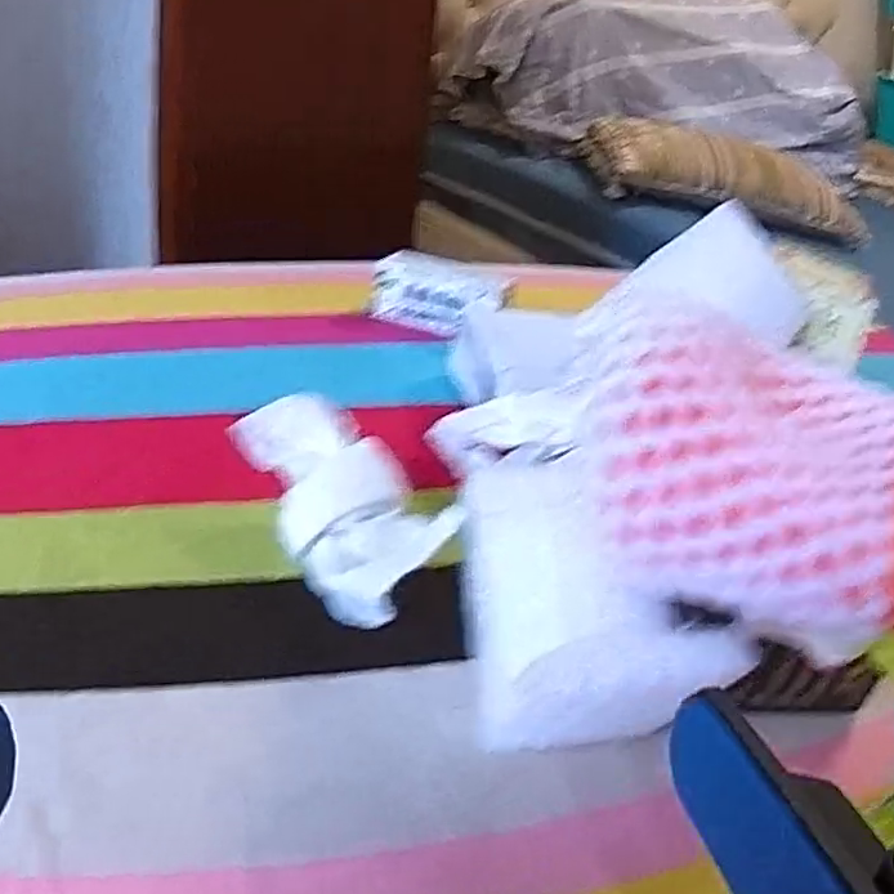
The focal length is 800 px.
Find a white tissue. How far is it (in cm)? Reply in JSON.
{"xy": [343, 523], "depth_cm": 25.4}
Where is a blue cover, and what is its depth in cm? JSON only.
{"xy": [536, 204], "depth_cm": 149.1}
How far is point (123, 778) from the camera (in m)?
0.197
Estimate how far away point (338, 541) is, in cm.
25.3
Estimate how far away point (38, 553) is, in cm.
26.7
